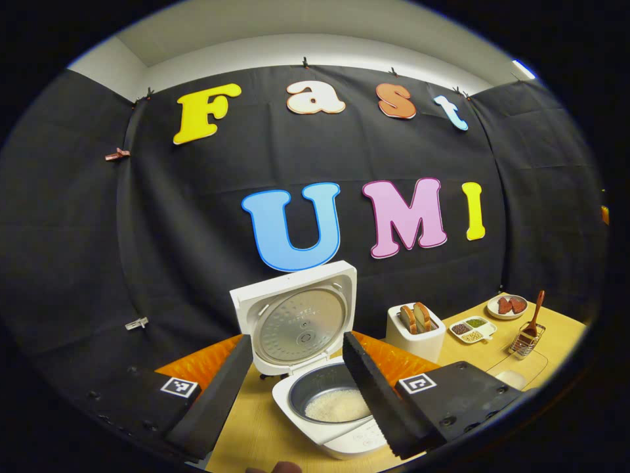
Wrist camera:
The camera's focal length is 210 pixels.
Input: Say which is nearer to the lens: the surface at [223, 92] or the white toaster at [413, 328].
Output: the white toaster at [413, 328]
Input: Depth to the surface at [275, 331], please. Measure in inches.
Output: 12.1 inches
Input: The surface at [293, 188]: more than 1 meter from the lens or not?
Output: no
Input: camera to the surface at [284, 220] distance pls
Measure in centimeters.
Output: 65.6 centimeters
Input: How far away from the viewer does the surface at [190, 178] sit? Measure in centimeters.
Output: 59.4 centimeters
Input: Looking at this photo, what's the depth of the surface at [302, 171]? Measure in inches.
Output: 26.0 inches
